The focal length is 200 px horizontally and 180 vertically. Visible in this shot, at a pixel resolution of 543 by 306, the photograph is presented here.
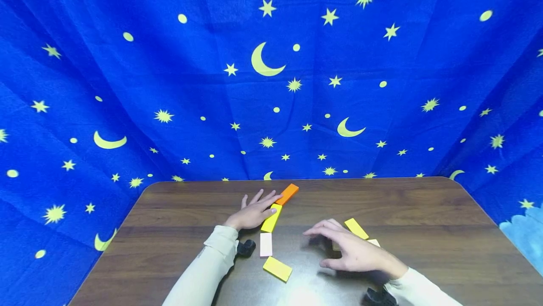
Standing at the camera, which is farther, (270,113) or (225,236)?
(270,113)

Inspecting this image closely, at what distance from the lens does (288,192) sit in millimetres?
606

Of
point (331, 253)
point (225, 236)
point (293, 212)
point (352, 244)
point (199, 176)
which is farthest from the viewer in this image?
point (199, 176)

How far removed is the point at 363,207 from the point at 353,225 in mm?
86

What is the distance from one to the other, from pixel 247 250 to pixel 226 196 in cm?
20.5

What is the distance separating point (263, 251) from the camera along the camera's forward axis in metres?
0.480

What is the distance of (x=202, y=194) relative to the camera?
64.1 centimetres

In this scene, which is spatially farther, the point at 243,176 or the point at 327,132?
the point at 243,176

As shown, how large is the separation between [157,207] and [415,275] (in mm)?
655

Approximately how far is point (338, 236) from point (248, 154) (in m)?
0.330

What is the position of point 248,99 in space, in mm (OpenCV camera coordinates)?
(-57, -140, 468)

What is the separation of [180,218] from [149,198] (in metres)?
0.154

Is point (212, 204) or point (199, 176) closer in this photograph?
point (212, 204)

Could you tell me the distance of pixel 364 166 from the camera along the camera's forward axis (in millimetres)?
612

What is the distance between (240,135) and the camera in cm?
54.2

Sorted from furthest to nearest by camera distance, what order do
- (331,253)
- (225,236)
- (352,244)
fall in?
(331,253)
(225,236)
(352,244)

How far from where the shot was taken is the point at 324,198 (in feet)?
1.990

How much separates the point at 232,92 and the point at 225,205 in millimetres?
361

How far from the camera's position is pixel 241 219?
47.9 centimetres

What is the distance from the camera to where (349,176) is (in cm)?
65.0

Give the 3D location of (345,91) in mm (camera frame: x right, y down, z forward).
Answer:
(161, -152, 447)

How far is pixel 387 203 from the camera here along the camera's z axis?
0.577 metres

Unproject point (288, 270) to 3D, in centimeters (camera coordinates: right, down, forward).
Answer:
(3.3, 28.9, 44.6)
